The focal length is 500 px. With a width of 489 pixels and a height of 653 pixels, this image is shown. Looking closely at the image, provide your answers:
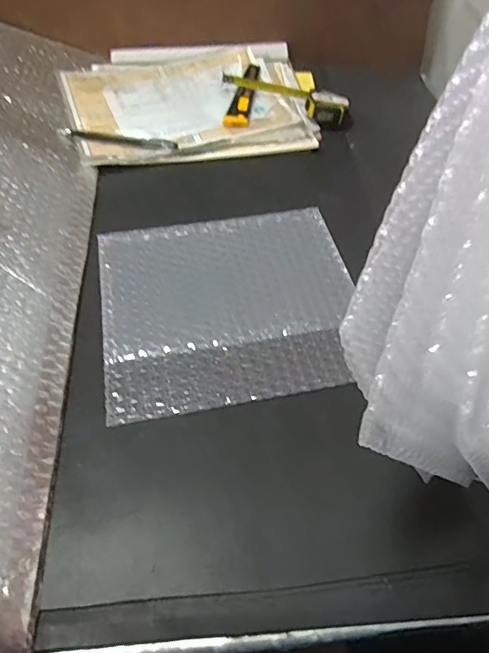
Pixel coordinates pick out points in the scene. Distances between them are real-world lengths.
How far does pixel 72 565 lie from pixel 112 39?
77.8 cm

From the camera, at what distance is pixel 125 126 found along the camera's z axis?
26.59 inches

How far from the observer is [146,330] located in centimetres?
47.0

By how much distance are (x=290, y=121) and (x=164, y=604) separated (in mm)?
606

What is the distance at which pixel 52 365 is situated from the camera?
43.8 centimetres

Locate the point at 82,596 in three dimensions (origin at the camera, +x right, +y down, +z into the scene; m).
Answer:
(-0.109, 0.181, 0.337)

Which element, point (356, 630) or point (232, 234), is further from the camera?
point (232, 234)

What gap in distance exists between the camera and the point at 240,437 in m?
0.413

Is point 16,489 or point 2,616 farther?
point 16,489

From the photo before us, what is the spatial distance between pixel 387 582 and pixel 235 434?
0.154 meters

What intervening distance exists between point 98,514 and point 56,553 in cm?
3.7

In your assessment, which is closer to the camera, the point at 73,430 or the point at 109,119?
the point at 73,430

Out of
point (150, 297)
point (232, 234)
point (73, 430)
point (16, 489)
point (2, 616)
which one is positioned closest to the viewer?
point (2, 616)

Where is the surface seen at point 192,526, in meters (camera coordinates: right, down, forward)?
(-0.038, 0.146, 0.367)

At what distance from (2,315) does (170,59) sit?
1.745 ft

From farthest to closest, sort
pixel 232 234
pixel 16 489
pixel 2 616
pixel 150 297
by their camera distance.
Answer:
pixel 232 234, pixel 150 297, pixel 16 489, pixel 2 616

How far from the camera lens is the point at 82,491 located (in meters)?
0.379

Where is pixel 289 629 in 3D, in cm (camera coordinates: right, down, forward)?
(3.0, 20.1, 33.2)

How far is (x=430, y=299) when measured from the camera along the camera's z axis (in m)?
0.201

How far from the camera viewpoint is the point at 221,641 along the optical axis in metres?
0.327

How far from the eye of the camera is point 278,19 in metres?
0.796

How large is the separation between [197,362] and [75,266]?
0.177m

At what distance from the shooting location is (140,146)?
25.38 inches
